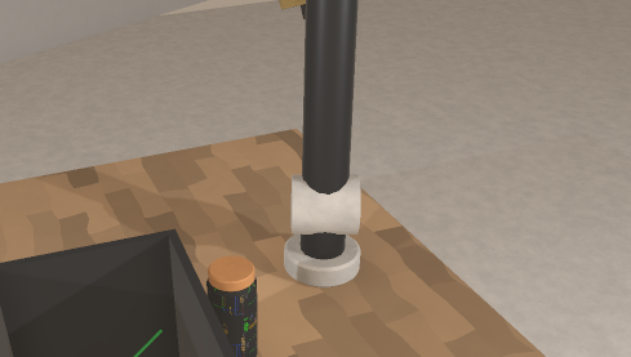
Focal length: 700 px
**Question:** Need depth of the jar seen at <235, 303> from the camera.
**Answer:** 80.6 cm

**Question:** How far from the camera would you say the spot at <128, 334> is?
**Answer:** 76.0 cm

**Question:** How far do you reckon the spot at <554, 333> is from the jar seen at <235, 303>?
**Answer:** 164.6 cm

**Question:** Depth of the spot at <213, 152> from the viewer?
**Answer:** 138.5 cm

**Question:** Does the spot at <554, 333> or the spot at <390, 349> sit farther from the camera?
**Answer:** the spot at <554, 333>

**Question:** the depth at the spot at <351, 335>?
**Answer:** 92.7 cm

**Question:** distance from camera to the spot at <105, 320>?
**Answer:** 73.9 cm

